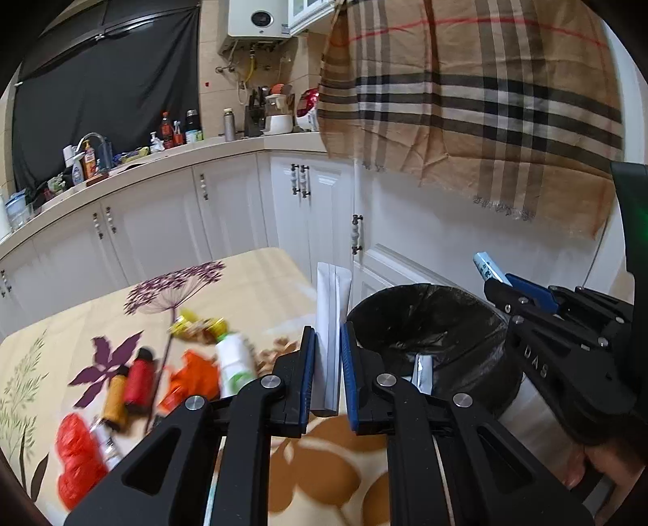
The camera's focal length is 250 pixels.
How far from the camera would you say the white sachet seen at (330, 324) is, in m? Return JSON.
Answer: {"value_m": 0.122}
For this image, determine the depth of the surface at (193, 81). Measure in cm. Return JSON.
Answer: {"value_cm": 101.9}
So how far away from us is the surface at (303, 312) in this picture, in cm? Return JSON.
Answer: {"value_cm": 25.7}
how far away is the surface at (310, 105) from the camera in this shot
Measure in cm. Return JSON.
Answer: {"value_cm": 90.3}
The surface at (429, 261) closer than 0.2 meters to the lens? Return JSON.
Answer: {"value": false}
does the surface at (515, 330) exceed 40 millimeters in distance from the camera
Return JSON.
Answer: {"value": true}
